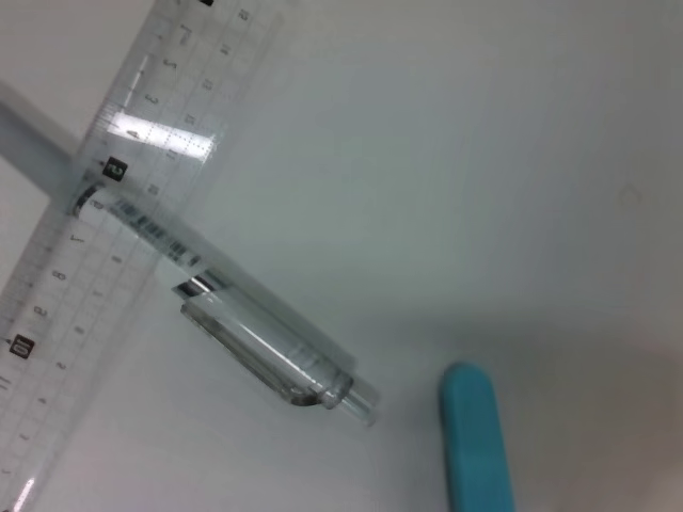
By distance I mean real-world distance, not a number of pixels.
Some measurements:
The distance from point <167, 229> to point <86, 445> is 5.9 cm.
Taking depth into account, point <391, 101> and point <83, 232> are 9.2 cm apart.
Relative to the camera, point <167, 229> sits at a depth of 17.4 cm.
In camera coordinates, point <391, 101> has a depth of 18.9 cm.
